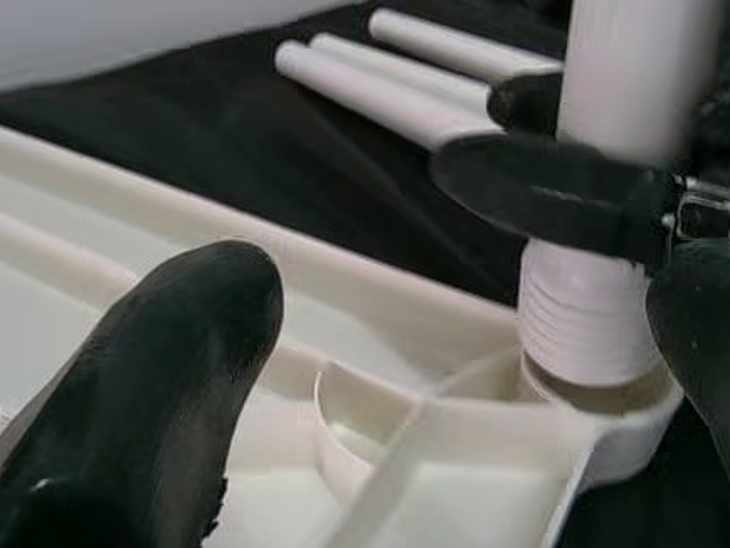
the depth at the point at column 712, row 0 (m)? Digits only. Answer: 0.129
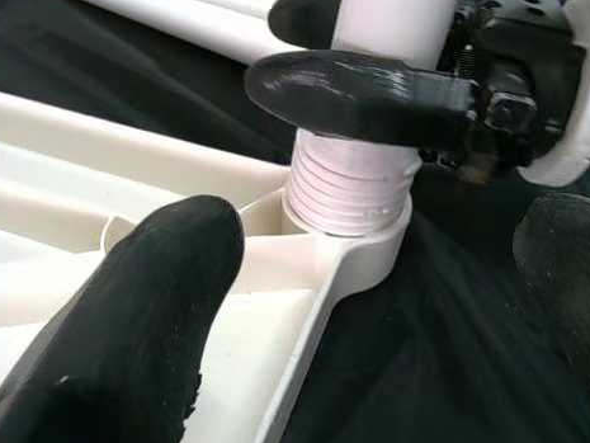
the depth at the point at column 470, row 295 (m)? Digits only. Answer: 0.230
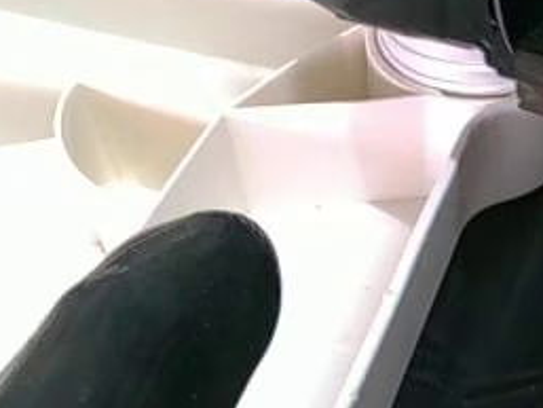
the depth at the point at column 87, row 337 (m)? Digits only. Answer: 0.072
